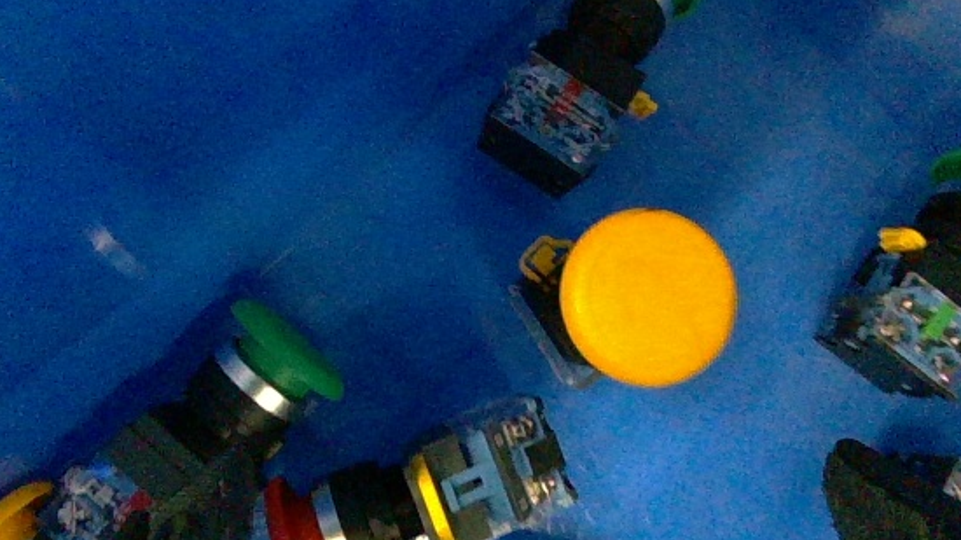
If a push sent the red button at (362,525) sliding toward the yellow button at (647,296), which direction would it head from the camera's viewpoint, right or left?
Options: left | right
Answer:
right
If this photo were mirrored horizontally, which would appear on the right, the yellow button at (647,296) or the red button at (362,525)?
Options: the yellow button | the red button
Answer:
the red button
